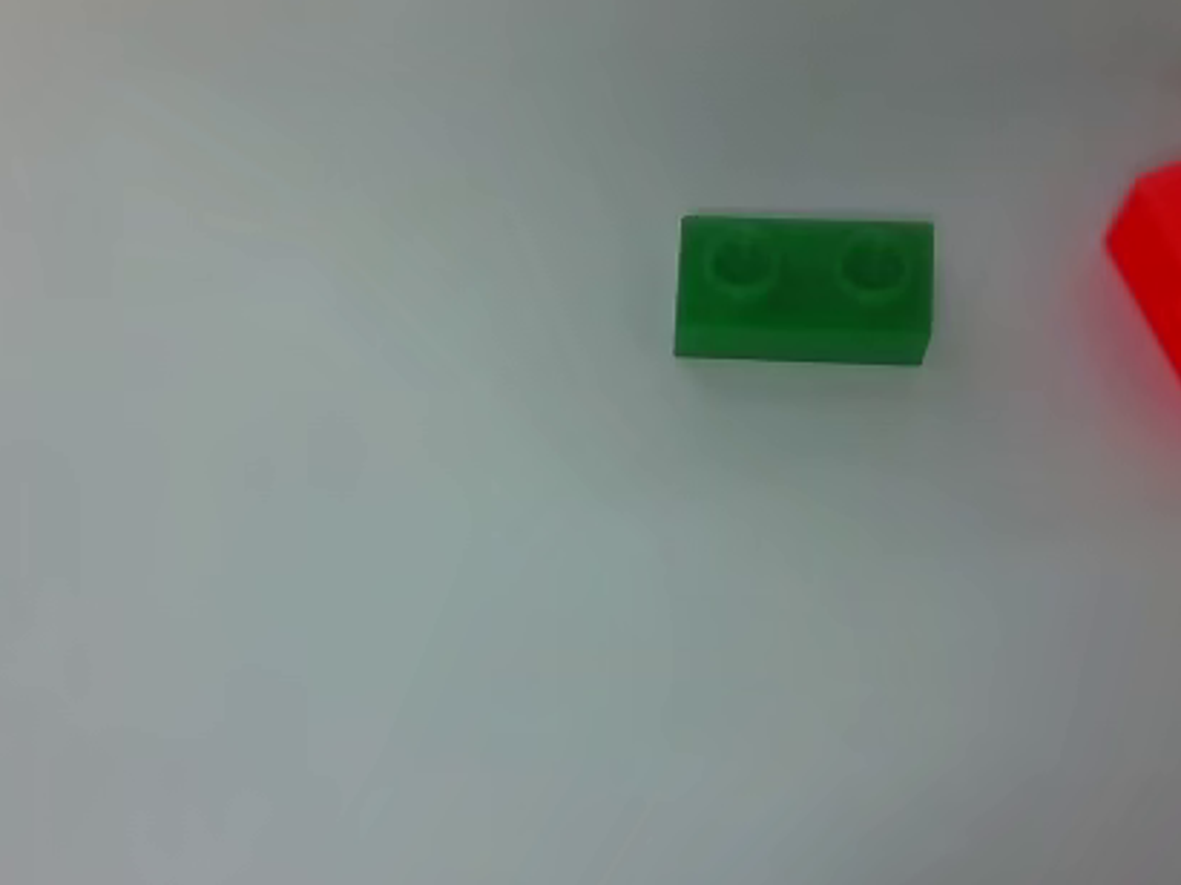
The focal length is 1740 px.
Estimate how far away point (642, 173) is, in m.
0.23
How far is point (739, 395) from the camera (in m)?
0.22
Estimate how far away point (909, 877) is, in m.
0.20
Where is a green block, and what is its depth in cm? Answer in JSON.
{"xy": [768, 285], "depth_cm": 21.4}
